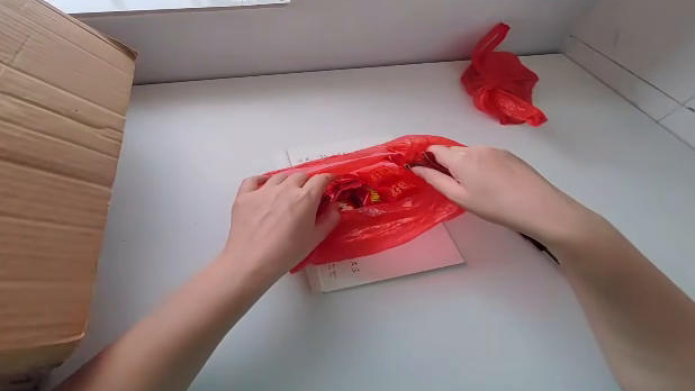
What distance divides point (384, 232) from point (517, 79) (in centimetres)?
41.1

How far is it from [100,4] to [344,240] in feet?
2.065

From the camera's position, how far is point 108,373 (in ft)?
0.884

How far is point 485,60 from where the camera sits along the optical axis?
1.727 ft

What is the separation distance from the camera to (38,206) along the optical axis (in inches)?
9.63

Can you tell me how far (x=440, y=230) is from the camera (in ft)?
1.391

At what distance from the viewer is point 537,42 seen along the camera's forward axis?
0.615 m

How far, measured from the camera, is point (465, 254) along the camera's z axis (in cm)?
41.4

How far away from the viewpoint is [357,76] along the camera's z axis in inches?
23.80

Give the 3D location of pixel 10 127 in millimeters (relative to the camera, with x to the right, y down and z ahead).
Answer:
(-239, -61, 234)

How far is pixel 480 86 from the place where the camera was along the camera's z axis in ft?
1.692

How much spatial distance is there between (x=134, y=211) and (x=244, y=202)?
308mm

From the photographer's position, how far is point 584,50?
595 mm

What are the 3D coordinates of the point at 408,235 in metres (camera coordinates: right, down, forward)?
(0.057, 0.045, 0.364)

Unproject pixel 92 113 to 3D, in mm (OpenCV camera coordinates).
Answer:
(-235, -96, 302)
